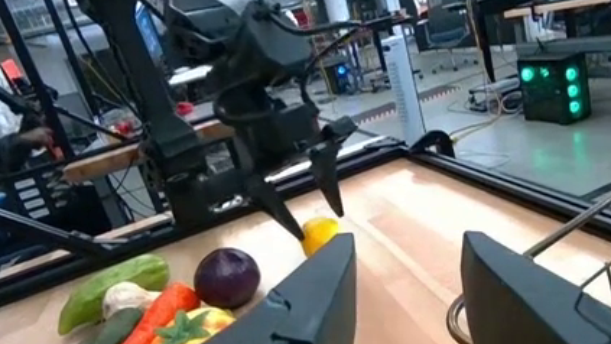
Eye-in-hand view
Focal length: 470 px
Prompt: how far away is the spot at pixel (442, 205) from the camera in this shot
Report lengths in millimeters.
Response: Around 577 millimeters.

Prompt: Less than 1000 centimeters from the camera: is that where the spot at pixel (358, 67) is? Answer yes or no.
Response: yes

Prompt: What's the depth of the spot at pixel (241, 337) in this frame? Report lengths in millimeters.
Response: Somewhere near 62 millimeters.

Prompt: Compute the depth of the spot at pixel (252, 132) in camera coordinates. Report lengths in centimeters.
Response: Close to 50 centimeters.

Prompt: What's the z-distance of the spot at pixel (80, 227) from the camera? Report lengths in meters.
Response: The camera is 2.17 meters from the spot at pixel (80, 227).

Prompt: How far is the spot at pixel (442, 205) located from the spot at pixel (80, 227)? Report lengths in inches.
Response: It's about 78 inches.

